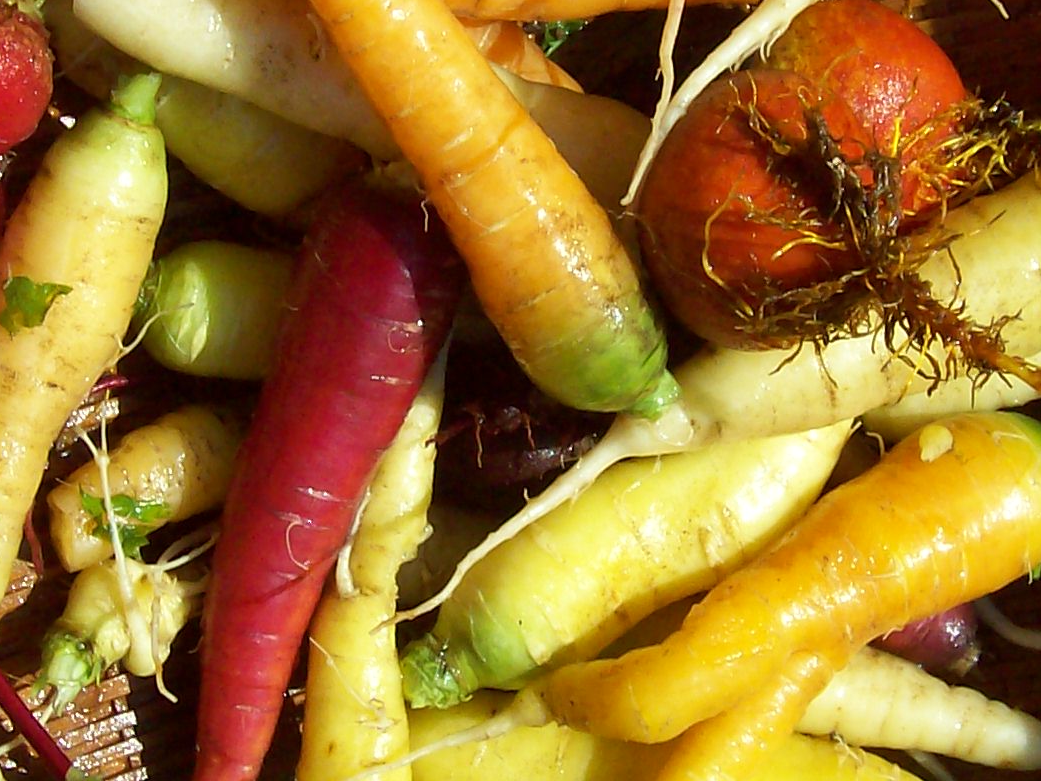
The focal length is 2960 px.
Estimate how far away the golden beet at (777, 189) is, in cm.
56.0
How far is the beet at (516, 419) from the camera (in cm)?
58.0
